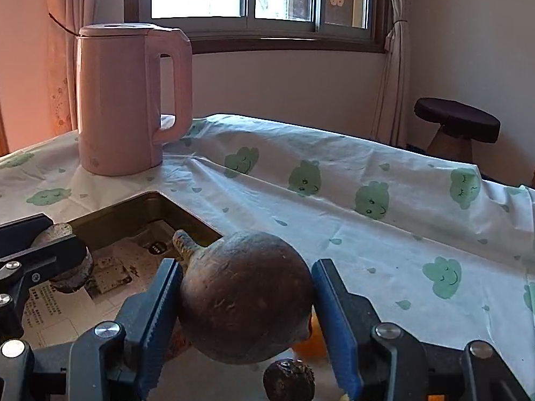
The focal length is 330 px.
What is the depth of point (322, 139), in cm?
44.5
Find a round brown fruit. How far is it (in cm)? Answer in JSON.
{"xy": [245, 299], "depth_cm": 9.4}
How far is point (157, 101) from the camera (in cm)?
45.8
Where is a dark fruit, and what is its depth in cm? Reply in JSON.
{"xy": [289, 381], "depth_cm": 16.6}
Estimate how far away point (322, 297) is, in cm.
9.8
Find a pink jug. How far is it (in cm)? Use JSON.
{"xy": [123, 139], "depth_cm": 44.6}
